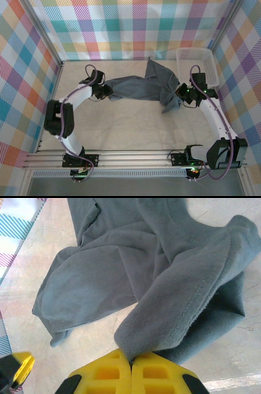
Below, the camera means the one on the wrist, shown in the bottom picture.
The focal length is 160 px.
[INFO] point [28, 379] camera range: 62.4 cm
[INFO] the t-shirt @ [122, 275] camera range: 29.6 cm
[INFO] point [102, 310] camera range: 34.4 cm
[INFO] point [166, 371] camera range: 6.8 cm
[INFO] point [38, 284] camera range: 50.9 cm
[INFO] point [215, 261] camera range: 9.9 cm
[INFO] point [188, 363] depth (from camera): 25.2 cm
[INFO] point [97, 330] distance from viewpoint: 36.8 cm
